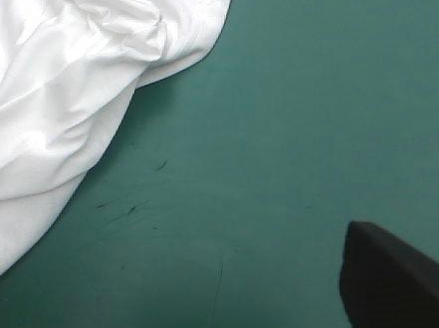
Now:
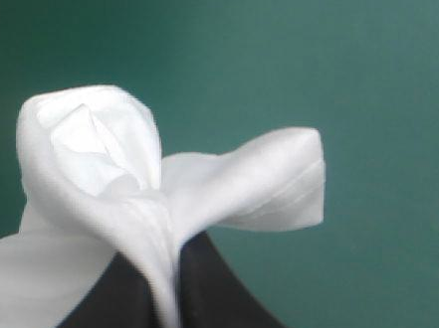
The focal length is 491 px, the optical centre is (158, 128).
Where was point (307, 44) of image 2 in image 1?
out of view
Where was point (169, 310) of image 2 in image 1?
moved
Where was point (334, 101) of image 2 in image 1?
out of view
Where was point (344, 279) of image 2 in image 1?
out of view
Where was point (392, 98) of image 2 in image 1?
out of view
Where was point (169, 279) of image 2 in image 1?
moved
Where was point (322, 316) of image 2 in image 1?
[258, 39]
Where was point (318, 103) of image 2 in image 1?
out of view
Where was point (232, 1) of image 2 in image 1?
out of view
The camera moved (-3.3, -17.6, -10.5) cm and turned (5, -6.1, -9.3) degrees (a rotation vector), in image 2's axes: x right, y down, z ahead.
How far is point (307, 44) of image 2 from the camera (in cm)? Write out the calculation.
Match in image 1: out of view, so can't triangulate
Depth ~ 56.0 cm
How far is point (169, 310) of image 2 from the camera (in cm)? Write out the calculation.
Match in image 1: it moved, so can't triangulate
Depth ~ 9.5 cm
